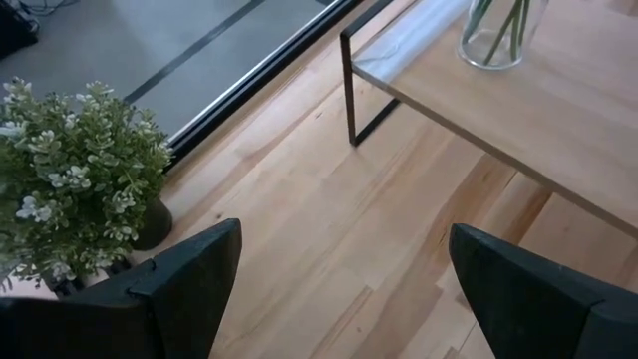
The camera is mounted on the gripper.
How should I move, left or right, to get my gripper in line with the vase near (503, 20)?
right
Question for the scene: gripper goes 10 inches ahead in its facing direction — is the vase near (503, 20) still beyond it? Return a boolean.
false
